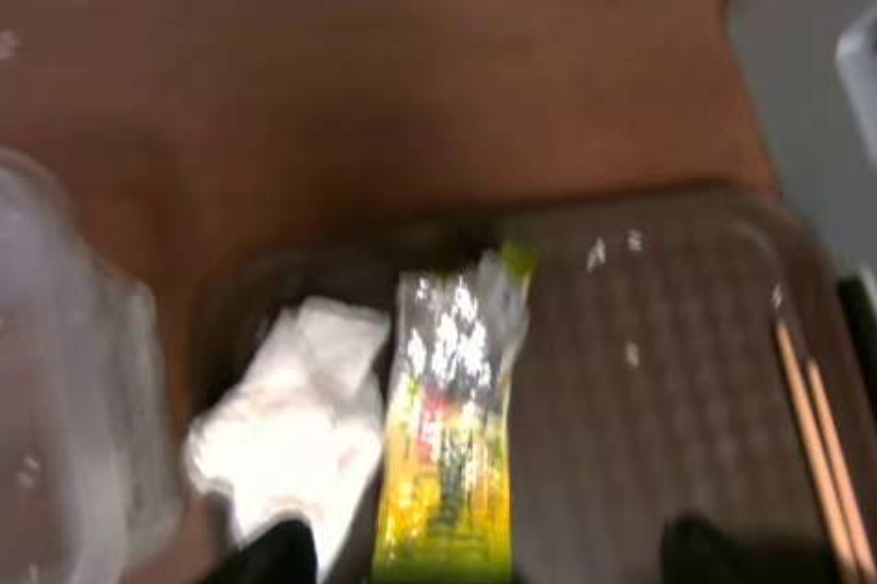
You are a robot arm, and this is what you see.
How far in the gripper's pointing direction does the brown serving tray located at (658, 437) lie beyond the fingertips? -> 0.160 m.
Lateral shift needed to align the end effector with the brown serving tray? -> Something like 0.078 m right.
